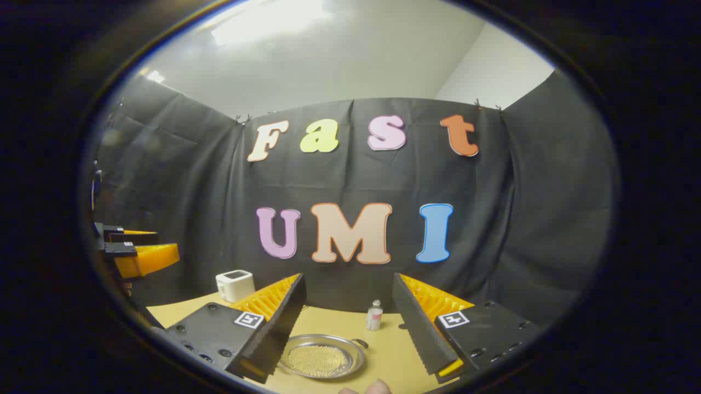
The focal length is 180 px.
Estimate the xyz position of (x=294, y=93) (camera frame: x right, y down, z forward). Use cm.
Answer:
(-67.7, -144.3, 163.0)

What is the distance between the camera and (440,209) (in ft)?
2.37

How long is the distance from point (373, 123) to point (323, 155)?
32.6 cm

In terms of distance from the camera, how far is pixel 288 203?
0.84 metres

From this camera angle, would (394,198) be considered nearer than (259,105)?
Yes

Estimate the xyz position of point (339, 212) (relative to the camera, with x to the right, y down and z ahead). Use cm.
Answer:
(-5.3, 5.7, 79.4)

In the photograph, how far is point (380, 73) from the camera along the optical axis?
4.725 ft

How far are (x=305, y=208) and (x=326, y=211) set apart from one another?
4.25 inches

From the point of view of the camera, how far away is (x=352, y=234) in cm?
77.4

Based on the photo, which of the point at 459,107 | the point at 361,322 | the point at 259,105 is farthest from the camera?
the point at 259,105

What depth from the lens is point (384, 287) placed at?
732 millimetres

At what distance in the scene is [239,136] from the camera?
975mm

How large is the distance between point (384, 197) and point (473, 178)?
1.532 feet

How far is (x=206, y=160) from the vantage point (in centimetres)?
77.1

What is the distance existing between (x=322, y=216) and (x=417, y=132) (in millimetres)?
664

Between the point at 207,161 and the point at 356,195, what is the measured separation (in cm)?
94.2

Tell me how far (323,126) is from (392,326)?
120.1 centimetres

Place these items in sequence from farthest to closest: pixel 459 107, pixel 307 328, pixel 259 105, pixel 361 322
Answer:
pixel 259 105 > pixel 459 107 > pixel 361 322 > pixel 307 328

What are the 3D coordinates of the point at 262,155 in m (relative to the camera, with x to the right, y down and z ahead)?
(-0.508, -0.293, 0.873)

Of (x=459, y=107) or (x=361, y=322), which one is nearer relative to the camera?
(x=361, y=322)

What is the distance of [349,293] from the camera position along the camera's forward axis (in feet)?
2.48

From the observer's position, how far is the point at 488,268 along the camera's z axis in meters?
0.64
